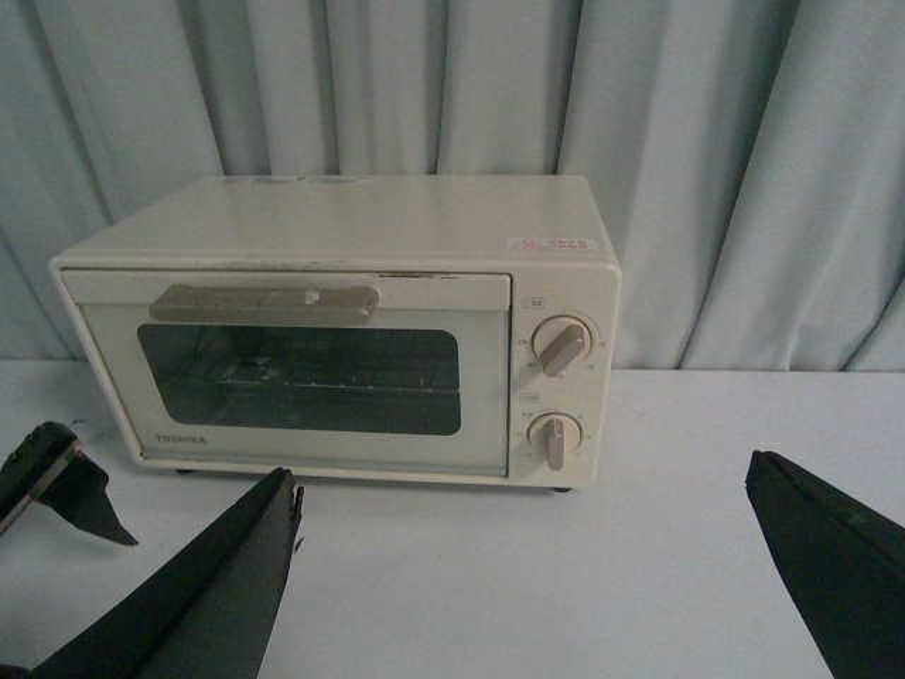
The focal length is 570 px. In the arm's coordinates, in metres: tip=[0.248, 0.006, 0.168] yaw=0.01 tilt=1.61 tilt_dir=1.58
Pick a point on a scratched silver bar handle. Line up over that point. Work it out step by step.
Scratched silver bar handle: at (303, 307)
Going straight down, the gripper lands: below the image
Error right in the image: about -0.098 m
Error up in the image: about 0.220 m
Image right, in the arm's axes = (cos(yaw), sin(yaw)) = (cos(0.01), sin(0.01)) = (1.000, 0.010)
Image up, in the arm's axes = (-sin(yaw), cos(yaw)) = (-0.010, 1.000)
Move = error right * image right + error up * image up = -0.098 * (1.000, 0.010) + 0.220 * (-0.010, 1.000) = (-0.100, 0.219) m
Target = tip + move = (0.248, 0.006) + (-0.100, 0.219) = (0.148, 0.225) m
Length of the move = sqrt((-0.100)^2 + 0.219^2) = 0.241 m
Lined up before the move (within 0.02 m)? 0.241 >= 0.02, so no
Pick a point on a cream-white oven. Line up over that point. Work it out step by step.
Cream-white oven: at (406, 328)
Going straight down, the gripper lands: below the image
Error right in the image: about -0.042 m
Error up in the image: about 0.244 m
Image right, in the arm's axes = (cos(yaw), sin(yaw)) = (cos(0.01), sin(0.01)) = (1.000, 0.010)
Image up, in the arm's axes = (-sin(yaw), cos(yaw)) = (-0.010, 1.000)
Move = error right * image right + error up * image up = -0.042 * (1.000, 0.010) + 0.244 * (-0.010, 1.000) = (-0.044, 0.244) m
Target = tip + move = (0.248, 0.006) + (-0.044, 0.244) = (0.204, 0.250) m
Length of the move = sqrt((-0.044)^2 + 0.244^2) = 0.248 m
Lined up before the move (within 0.02 m)? 0.248 >= 0.02, so no
